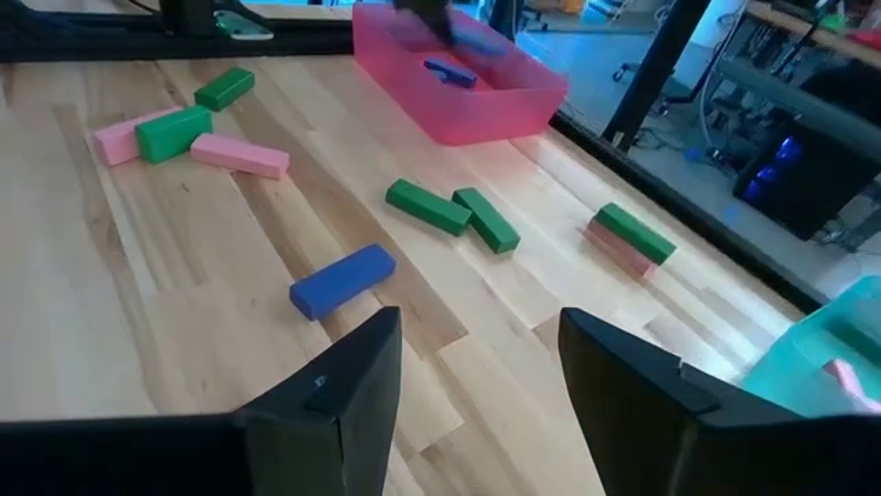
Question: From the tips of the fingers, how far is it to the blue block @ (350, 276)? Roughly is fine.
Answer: Approximately 215 mm

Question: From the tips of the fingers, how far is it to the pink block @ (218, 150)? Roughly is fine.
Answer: Approximately 350 mm

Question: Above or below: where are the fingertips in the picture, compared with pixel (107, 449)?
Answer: Above

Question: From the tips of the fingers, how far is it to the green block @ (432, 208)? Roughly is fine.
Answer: Approximately 282 mm

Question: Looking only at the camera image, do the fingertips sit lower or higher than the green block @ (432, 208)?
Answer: Lower

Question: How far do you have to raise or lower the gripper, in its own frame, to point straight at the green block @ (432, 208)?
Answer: Down 48 mm

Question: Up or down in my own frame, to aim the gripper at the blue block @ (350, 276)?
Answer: Down

